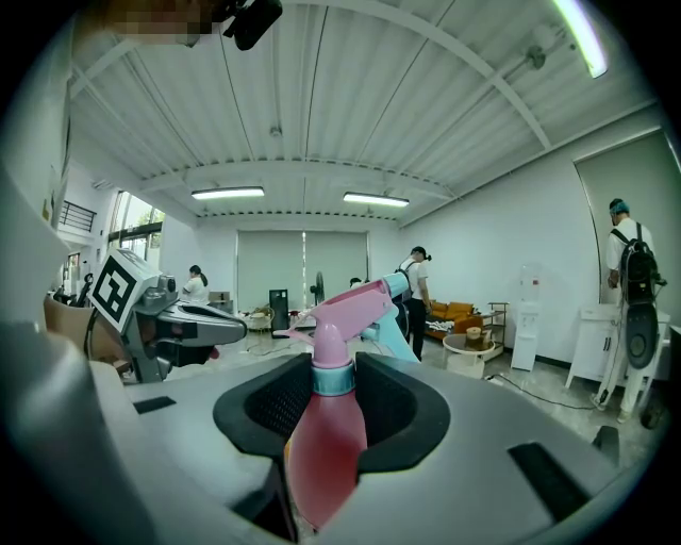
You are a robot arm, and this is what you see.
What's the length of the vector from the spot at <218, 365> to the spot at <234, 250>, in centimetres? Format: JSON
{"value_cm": 261.8}
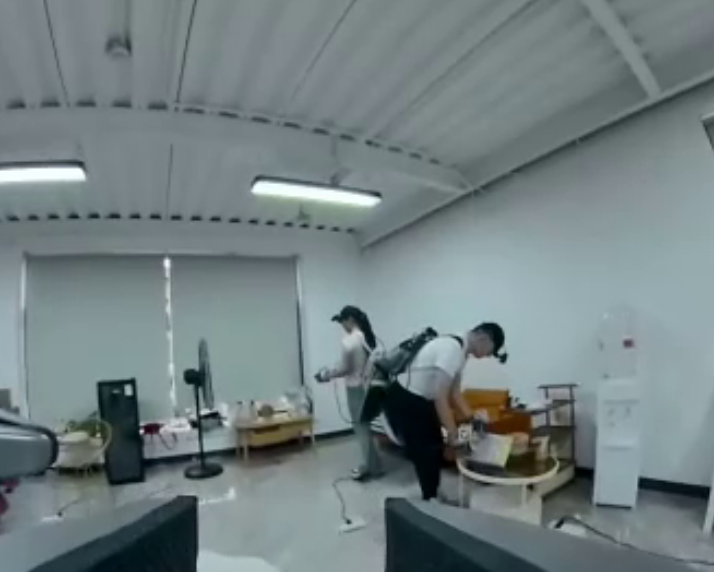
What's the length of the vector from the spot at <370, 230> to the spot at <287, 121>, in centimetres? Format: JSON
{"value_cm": 240.4}
